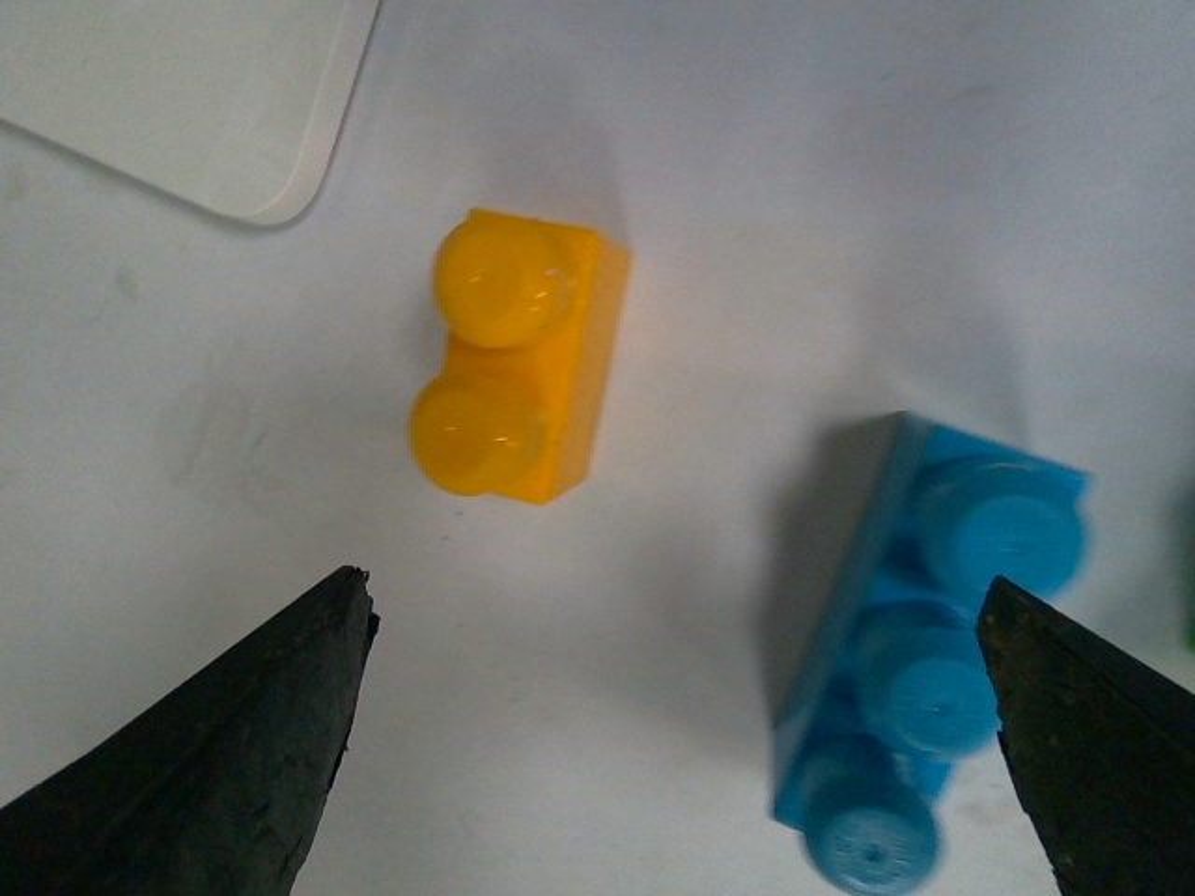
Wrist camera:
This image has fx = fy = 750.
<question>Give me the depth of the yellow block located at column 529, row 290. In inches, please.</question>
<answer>6.4 inches.</answer>
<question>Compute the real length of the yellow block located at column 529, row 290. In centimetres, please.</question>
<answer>6.4 centimetres.</answer>
